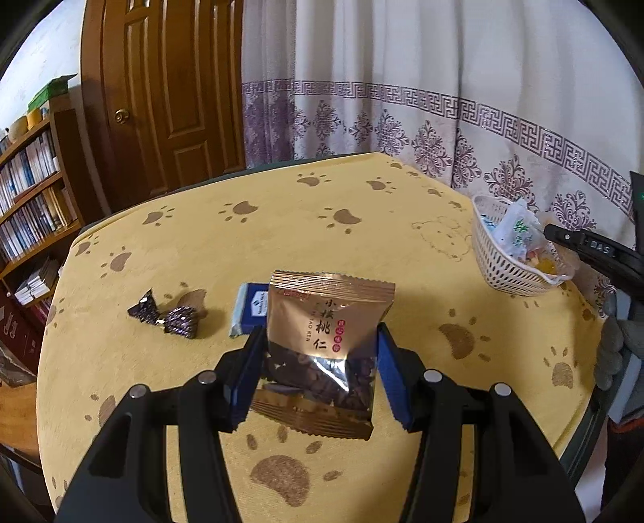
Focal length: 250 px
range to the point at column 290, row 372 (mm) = 106
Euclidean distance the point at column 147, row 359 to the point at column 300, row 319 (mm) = 189
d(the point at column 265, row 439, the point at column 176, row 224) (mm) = 339
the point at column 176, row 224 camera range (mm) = 349
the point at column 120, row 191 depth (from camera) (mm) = 910
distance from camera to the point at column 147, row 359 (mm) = 188
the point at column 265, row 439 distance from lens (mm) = 153
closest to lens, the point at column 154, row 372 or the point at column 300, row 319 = point at column 300, row 319
